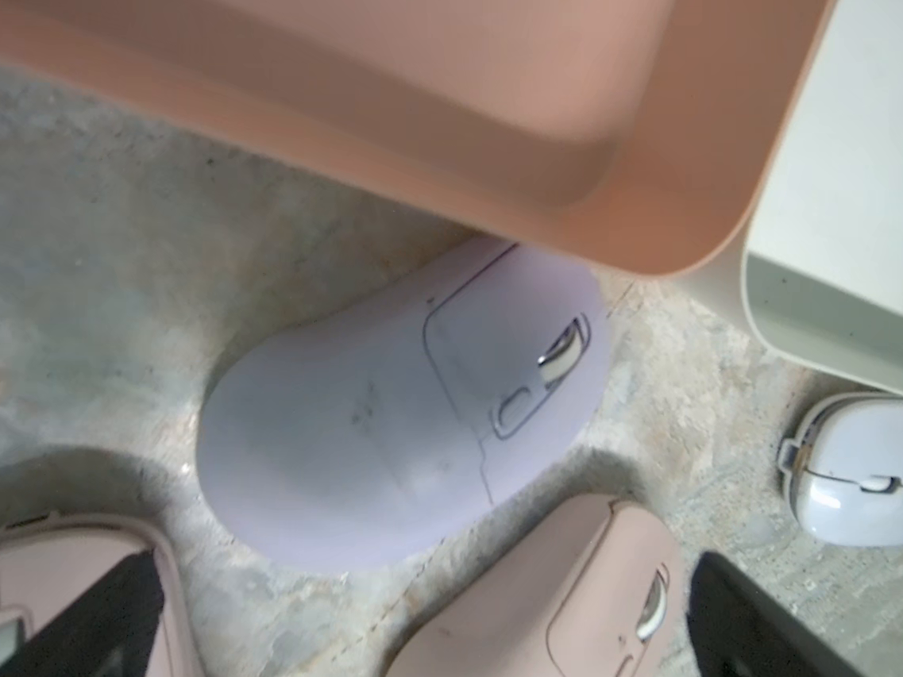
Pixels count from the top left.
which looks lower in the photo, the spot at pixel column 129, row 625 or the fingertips the spot at pixel column 129, row 625
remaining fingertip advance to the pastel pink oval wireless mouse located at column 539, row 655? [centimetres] 2.6
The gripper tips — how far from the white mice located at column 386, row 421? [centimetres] 2.9
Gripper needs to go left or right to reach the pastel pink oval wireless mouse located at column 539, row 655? right
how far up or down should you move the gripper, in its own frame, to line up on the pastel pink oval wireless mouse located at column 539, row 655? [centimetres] down by 7.1
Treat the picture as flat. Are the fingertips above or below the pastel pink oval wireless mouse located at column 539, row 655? above
